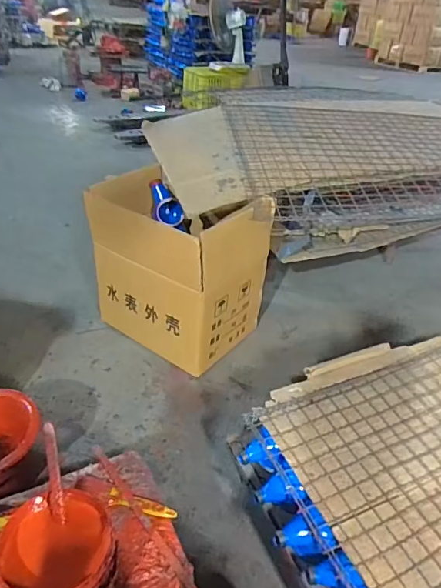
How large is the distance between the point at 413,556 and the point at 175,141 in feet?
4.819

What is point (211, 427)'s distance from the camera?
1203 millimetres

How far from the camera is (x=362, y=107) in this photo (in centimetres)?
200.7

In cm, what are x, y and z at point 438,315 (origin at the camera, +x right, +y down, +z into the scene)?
(81.8, 7.9, 171.5)

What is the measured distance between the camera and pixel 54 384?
4.494ft

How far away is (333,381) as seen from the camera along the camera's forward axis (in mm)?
1039

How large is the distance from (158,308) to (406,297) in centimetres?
102.1

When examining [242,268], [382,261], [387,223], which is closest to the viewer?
[242,268]

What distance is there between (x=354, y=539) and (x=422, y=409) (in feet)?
1.163

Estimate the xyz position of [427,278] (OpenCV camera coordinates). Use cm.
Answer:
(88.5, -6.8, 194.9)

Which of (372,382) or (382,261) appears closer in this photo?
(372,382)

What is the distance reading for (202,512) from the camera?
100.4 centimetres

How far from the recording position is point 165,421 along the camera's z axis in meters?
1.238

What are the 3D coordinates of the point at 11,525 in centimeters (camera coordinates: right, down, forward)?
(-28.6, 31.6, 63.0)

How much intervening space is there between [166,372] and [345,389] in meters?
0.589

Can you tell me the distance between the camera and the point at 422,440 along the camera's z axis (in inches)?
36.20

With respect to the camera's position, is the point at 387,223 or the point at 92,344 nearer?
the point at 92,344

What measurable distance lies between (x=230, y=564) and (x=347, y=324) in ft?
3.130

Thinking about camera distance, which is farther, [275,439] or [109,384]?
[109,384]

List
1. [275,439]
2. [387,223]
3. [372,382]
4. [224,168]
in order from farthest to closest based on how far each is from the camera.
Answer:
[387,223] → [224,168] → [372,382] → [275,439]

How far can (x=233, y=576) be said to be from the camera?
88.8cm

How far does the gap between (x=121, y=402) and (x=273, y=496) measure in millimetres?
612

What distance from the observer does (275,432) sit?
0.906 metres
